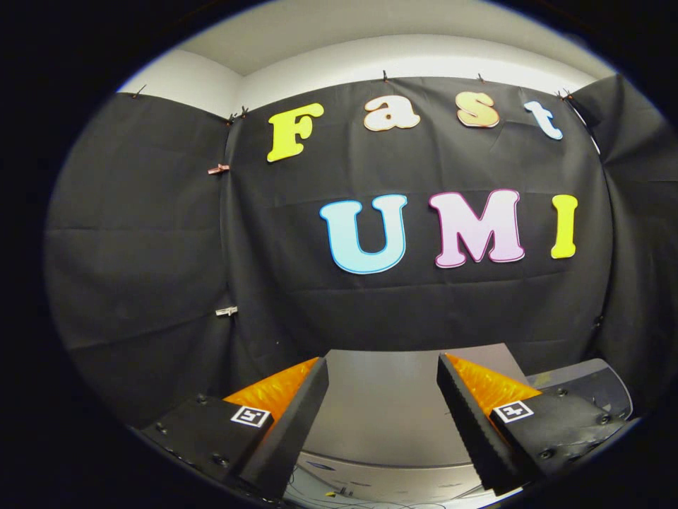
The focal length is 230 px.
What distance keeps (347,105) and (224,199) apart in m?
0.723

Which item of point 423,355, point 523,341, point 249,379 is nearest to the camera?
point 423,355

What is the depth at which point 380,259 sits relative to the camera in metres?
0.840

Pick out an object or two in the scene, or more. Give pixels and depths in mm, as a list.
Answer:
- washing machine (383, 417): 239 mm

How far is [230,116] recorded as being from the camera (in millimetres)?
950

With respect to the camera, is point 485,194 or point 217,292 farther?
point 217,292

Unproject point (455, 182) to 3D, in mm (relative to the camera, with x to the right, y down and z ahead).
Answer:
(421, -320, 749)

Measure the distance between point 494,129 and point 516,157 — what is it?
17.3 centimetres

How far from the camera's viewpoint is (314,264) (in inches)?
35.53

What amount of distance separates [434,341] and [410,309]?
7.75 inches

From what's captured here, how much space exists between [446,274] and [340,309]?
442mm

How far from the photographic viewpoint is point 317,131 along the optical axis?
864mm

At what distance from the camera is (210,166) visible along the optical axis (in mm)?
892

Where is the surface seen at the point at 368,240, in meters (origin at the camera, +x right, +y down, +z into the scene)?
(0.106, -0.058, 0.844)

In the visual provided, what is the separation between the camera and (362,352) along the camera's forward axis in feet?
1.516

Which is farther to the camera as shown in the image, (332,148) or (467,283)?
(332,148)

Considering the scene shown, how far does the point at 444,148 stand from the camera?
746mm

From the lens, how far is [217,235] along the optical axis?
94.5cm
